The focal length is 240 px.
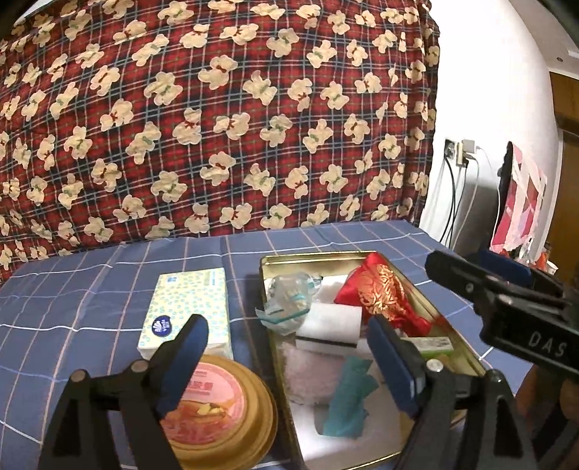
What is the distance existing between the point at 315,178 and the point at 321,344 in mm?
439

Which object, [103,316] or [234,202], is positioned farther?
[234,202]

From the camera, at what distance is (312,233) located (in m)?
0.56

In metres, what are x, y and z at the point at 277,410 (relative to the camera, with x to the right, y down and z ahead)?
(-0.009, 0.135, 0.147)

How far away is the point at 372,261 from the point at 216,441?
240 millimetres

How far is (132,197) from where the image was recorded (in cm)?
41.3

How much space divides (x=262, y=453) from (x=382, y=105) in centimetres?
67.9

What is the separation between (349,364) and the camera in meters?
0.18

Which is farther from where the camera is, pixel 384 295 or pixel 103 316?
pixel 103 316

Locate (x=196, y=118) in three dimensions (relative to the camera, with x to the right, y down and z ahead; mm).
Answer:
(-179, -232, 402)

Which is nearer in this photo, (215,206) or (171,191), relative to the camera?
(171,191)

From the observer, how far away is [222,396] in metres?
0.14

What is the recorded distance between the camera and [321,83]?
464mm

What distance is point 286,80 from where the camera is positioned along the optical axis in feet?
1.43

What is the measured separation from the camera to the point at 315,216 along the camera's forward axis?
1.988 ft

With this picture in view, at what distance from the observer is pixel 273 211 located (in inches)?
22.25

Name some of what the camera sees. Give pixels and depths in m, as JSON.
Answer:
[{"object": "gold metal tray", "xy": [465, 355], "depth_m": 0.173}, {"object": "green tissue pack", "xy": [433, 343], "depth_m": 0.180}, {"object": "pink fluffy cloth", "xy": [309, 369], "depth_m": 0.182}, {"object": "white sponge", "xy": [328, 323], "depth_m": 0.203}, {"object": "yellow-dotted tissue box", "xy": [190, 307], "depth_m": 0.224}, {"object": "red bear-print cloth", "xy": [215, 105], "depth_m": 0.405}]

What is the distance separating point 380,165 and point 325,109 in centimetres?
22.2
